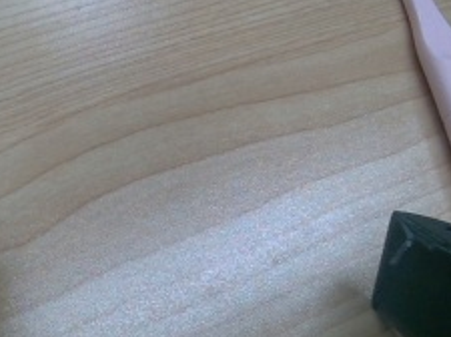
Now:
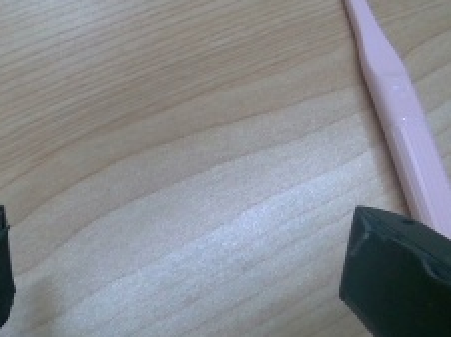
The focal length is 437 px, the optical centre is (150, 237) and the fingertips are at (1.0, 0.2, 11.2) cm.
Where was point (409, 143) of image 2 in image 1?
out of view
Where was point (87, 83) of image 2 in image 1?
[106, 48]
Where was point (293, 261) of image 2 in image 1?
[334, 258]
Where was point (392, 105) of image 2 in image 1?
out of view
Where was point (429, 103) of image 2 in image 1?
out of view
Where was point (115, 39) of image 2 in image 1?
[141, 5]
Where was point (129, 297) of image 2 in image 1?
[137, 284]
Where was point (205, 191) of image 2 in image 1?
[234, 171]
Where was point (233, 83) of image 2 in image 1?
[270, 59]
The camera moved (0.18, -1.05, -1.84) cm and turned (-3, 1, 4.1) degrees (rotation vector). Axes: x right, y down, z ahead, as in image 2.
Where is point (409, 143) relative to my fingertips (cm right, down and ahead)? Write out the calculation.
Match in image 1: out of view, so can't triangulate
Estimated depth ≈ 12.9 cm
Right of the camera = (x − centre x) × depth ÷ focal length = (409 − 150) × 12.9 ÷ 437 = 7.6 cm
Down from the camera = (y − centre y) × depth ÷ focal length = (143 − 237) × 12.9 ÷ 437 = -2.8 cm
Offset = (right, down, depth) − fingertips = (7.6, -2.8, 12.9) − (1.0, 0.2, 11.2) = (6.6, -3.0, 1.7) cm
Is that point where the fingertips would close? no
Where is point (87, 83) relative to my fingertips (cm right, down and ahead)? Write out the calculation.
Match in image 1: (106, 48)
Lens distortion: small
Without the rotation = (106, 48) rotated by (3, -1, -4.1) degrees = (83, 24)
Parallax in y = 24 − 83 = -59 px
Pixels from centre = 24 − 237 = -213 px
Depth = (focal length × move down − pixels from centre × move ahead) ÷ parallax = (437 × (-1.05) − (-213) × (-1.84)) ÷ (-59) = (-458.85 − 391.92) ÷ (-59) = -850.77 ÷ (-59) = 14.4 cm
Right of the camera = (x − centre x) × depth ÷ focal length = (87 − 150) × 14.4 ÷ 437 = -2.1 cm
Down from the camera = (y − centre y) × depth ÷ focal length = (83 − 237) × 14.4 ÷ 437 = -5.1 cm
Offset = (right, down, depth) − fingertips = (-2.1, -5.1, 14.4) − (1.0, 0.2, 11.2) = (-3.1, -5.3, 3.2) cm
Is that point where the fingertips would close? no
